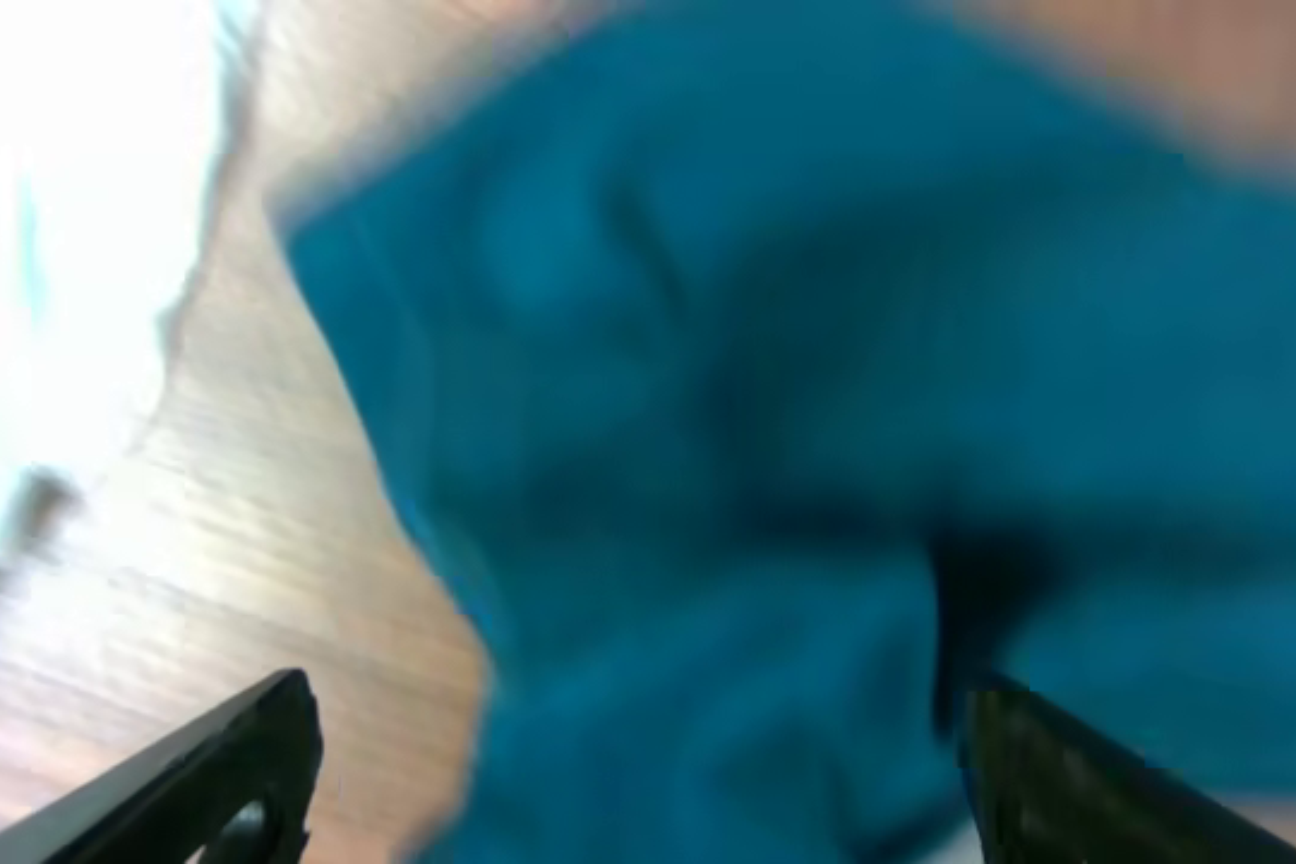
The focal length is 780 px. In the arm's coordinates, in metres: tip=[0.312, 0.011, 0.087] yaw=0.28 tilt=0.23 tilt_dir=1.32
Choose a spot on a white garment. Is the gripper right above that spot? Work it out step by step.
White garment: pixel (56, 99)
Where the gripper would land: (594, 467)
Error right in the picture: about -0.100 m
Error up in the picture: about 0.080 m
Picture right, in the arm's axes = (cos(yaw), sin(yaw)) = (cos(0.28), sin(0.28)) = (0.961, 0.276)
Picture up, in the arm's axes = (-sin(yaw), cos(yaw)) = (-0.276, 0.961)
Move = error right * picture right + error up * picture up = -0.100 * (0.961, 0.276) + 0.080 * (-0.276, 0.961) = (-0.118, 0.049) m
Goal = tip + move = (0.312, 0.011) + (-0.118, 0.049) = (0.194, 0.060) m
Length of the move = sqrt((-0.118)^2 + 0.049^2) = 0.128 m
Lined up (within 0.02 m)? 0.128 >= 0.02, so no
